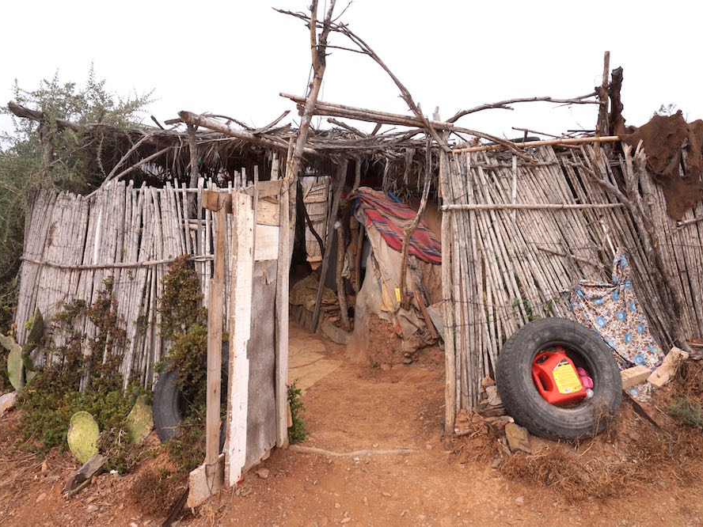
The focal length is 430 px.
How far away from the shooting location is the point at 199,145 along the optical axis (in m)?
6.11

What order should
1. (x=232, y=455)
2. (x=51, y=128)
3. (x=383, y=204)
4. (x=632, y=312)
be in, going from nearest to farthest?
(x=232, y=455) → (x=632, y=312) → (x=51, y=128) → (x=383, y=204)

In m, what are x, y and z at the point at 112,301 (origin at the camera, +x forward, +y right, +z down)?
(4.71, -2.57, 0.41)

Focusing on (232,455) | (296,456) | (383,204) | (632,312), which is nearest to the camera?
(232,455)

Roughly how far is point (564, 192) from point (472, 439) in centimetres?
269

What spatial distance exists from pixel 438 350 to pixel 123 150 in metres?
5.48

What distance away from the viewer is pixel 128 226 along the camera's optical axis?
189 inches

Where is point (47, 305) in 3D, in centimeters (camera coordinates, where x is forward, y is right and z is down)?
(516, -355, 49)

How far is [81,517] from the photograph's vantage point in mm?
3317

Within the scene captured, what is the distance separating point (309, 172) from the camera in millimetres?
7604

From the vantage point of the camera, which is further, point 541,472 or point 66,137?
point 66,137

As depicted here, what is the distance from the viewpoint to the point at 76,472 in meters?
3.62

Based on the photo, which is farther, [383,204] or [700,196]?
[383,204]

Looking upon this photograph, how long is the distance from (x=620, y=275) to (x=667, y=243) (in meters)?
0.70

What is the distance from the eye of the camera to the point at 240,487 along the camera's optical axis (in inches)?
118

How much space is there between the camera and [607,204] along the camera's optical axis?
4484 mm

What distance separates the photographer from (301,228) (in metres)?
8.46

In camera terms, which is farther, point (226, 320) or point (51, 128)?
point (51, 128)

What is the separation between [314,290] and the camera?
328 inches

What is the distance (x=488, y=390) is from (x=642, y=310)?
191cm

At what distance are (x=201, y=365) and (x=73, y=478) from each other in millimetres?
1268

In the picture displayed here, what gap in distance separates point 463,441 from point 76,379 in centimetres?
406

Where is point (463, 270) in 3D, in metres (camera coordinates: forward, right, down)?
(3.96, 1.04, 0.06)
